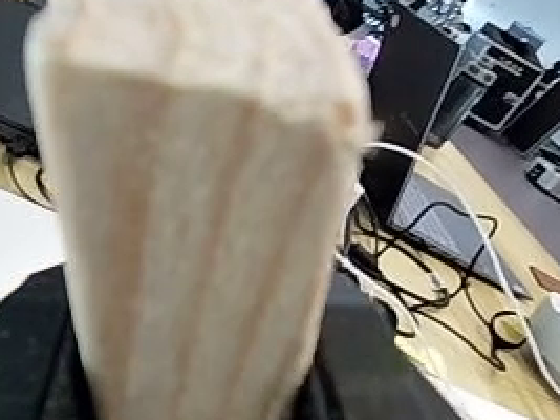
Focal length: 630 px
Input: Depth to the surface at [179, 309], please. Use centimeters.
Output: 6.1 cm
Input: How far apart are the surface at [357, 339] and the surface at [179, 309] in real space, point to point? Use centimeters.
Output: 2.1 cm
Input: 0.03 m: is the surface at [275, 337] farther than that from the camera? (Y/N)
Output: Y
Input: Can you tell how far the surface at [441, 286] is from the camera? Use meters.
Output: 0.834 m
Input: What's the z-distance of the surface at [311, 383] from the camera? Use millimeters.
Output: 65 mm
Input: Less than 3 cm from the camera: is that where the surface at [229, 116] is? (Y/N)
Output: N
